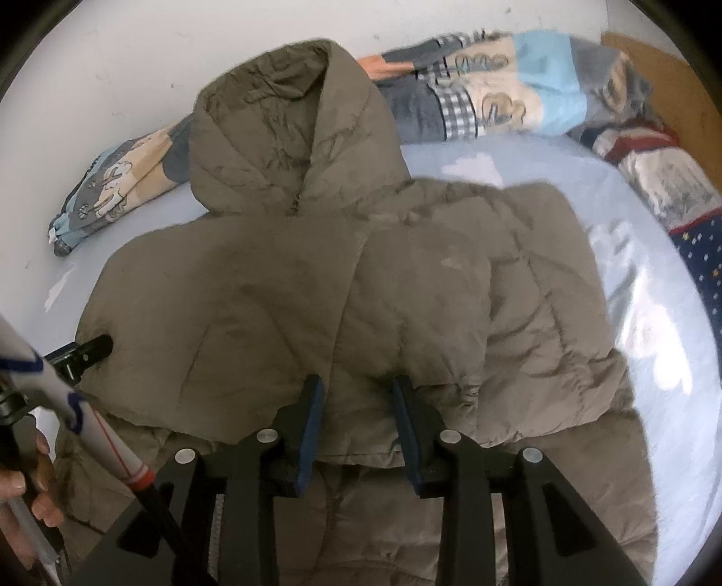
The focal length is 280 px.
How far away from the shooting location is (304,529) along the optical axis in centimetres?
10.5

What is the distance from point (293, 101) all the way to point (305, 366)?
0.394 m

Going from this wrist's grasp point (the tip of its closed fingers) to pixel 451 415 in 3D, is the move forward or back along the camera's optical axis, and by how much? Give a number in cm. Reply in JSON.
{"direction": "back", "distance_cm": 2.1}

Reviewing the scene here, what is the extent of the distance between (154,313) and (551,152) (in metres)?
0.589

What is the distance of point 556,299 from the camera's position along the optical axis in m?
0.136

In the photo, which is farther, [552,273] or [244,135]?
[244,135]

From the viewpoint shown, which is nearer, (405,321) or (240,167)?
(405,321)

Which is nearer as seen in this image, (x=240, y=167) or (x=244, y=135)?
(x=240, y=167)

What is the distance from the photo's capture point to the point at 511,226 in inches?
6.71

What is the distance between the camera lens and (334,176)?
0.255 m

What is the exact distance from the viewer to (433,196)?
24.7cm

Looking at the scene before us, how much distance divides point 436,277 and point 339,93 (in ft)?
0.797

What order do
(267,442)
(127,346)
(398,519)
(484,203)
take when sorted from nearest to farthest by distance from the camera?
(267,442), (398,519), (127,346), (484,203)

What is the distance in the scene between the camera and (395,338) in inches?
4.91

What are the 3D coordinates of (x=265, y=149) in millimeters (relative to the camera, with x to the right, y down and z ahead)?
(-132, -233, 335)

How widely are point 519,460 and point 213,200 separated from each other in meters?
0.364

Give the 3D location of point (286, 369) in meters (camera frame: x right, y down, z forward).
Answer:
(-0.033, 0.027, 0.126)

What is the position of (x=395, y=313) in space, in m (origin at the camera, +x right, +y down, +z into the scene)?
(0.018, 0.001, 0.129)

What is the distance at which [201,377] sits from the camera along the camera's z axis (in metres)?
0.123

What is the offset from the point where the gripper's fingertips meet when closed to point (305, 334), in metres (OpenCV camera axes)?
(-0.025, -0.026, 0.002)

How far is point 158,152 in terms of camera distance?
0.412 meters

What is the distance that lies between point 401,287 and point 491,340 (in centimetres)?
5.5

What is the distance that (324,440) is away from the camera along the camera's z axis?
0.109 meters

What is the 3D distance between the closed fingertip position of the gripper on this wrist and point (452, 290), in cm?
6.7

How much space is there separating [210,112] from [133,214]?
0.398 m

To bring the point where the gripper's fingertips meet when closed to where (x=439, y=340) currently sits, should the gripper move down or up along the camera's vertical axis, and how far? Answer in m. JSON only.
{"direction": "up", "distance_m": 0.023}

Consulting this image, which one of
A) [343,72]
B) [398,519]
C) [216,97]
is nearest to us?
[398,519]
